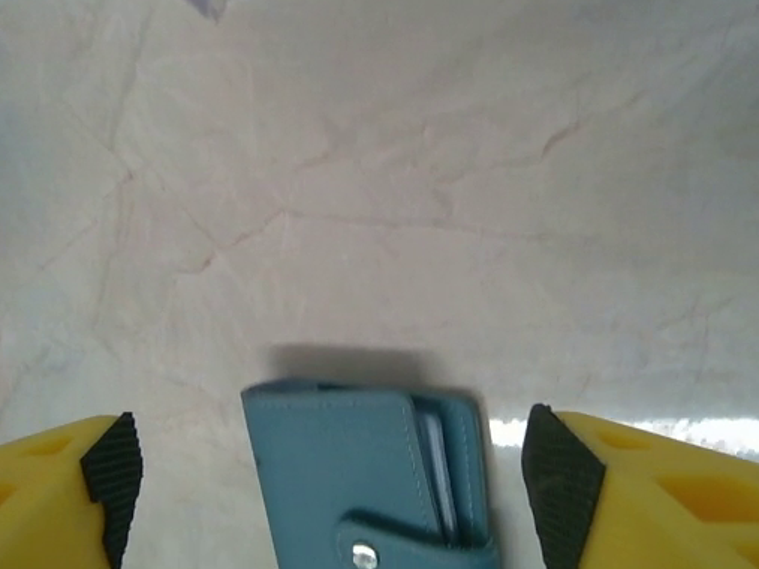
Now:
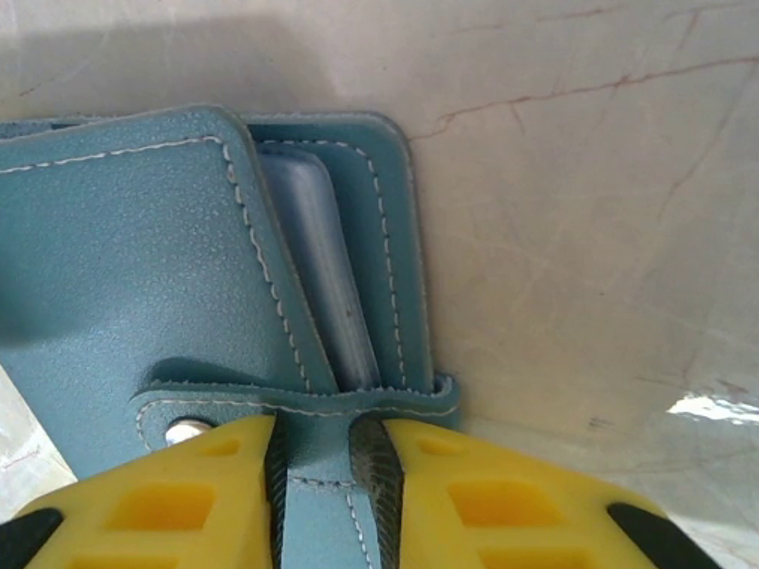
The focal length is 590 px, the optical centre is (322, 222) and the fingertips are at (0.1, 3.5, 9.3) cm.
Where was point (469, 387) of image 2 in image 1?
[504, 531]
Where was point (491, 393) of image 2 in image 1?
[515, 533]
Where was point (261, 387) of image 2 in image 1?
[402, 530]
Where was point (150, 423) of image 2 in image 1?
[344, 539]
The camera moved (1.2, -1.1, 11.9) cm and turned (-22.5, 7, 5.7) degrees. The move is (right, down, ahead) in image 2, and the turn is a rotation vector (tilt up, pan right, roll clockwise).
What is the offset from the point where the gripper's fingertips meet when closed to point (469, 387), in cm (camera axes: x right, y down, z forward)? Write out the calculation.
Match in image 1: (504, 531)
Lens distortion: small
Without the rotation = (504, 531) rotated by (22.5, -7, -5.7) degrees = (427, 258)
Disparity in y = 258 - 387 = -129 px
Pixels from centre = 258 - 222 = 36 px
Depth = (focal length * move down - pixels from centre * move ahead) / disparity = (590 * (-1.1) - 36 * 11.9) / (-129) = (-649 - 428.4) / (-129) = -1077.4 / (-129) = 8.4 cm
Right of the camera = (x - centre x) * depth / focal length = (469 - 322) * 8.4 / 590 = 2.1 cm
Down from the camera = (y - centre y) * depth / focal length = (387 - 222) * 8.4 / 590 = 2.3 cm
From the fingertips = (right, down, depth) - fingertips = (2.1, 2.3, 8.4) - (0.1, 3.5, 9.3) = (2.0, -1.2, -0.9) cm
Between the fingers? maybe
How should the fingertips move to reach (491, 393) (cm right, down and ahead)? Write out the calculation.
Match in image 1: (515, 533)
Lens distortion: small
Without the rotation = (515, 533) rotated by (22.5, -7, -5.7) degrees = (436, 258)
Disparity in y = 258 - 393 = -135 px
Pixels from centre = 258 - 222 = 36 px
Depth = (focal length * move down - pixels from centre * move ahead) / disparity = (590 * (-1.1) - 36 * 11.9) / (-135) = (-649 - 428.4) / (-135) = -1077.4 / (-135) = 8.0 cm
Right of the camera = (x - centre x) * depth / focal length = (491 - 322) * 8.0 / 590 = 2.3 cm
Down from the camera = (y - centre y) * depth / focal length = (393 - 222) * 8.0 / 590 = 2.3 cm
From the fingertips = (right, down, depth) - fingertips = (2.3, 2.3, 8.0) - (0.1, 3.5, 9.3) = (2.2, -1.2, -1.3) cm
Between the fingers? maybe
